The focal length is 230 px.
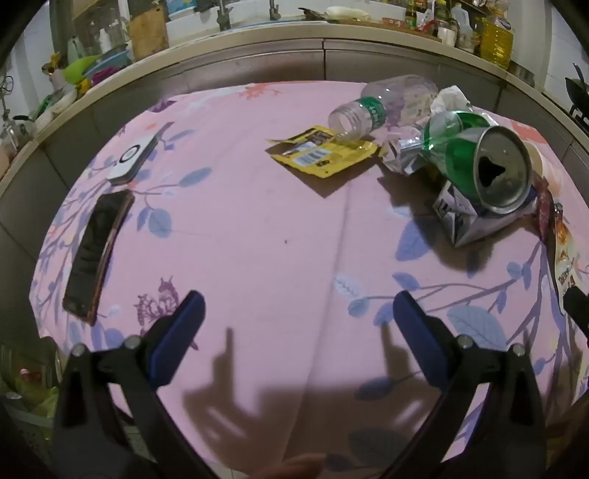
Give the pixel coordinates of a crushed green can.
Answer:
[482,162]

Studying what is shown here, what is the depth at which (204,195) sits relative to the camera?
8.46 inches

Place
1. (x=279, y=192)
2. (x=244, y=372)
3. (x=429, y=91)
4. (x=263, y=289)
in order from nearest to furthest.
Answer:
(x=244, y=372), (x=263, y=289), (x=279, y=192), (x=429, y=91)

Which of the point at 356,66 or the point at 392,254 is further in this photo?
the point at 356,66

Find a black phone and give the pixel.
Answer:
[98,254]

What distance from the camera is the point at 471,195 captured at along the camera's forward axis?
112 millimetres

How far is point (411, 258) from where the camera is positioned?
0.530 ft

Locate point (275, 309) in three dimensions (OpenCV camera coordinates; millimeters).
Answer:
(-15, 51, 150)

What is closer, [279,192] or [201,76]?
[279,192]

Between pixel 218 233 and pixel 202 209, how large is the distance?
38 millimetres

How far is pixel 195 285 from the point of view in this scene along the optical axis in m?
0.163

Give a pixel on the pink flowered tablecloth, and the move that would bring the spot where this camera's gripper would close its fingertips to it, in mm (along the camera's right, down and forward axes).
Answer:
[258,228], offset (-33, -39, 56)

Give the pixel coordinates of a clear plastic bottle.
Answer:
[383,107]

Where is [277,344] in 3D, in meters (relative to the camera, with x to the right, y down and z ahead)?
(-0.014, 0.072, 0.136)

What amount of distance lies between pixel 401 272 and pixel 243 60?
60.1 cm

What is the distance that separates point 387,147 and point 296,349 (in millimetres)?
173

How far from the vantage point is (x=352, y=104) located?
20.5cm

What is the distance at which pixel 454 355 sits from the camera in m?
0.059

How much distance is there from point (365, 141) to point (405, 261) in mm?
136

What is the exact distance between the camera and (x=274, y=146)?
25.0cm

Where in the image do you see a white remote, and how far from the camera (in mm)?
[133,158], 256 mm

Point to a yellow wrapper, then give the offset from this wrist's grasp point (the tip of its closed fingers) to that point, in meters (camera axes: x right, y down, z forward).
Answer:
(324, 153), offset (0.028, -0.119, 0.097)

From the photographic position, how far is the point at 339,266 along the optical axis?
0.163 m
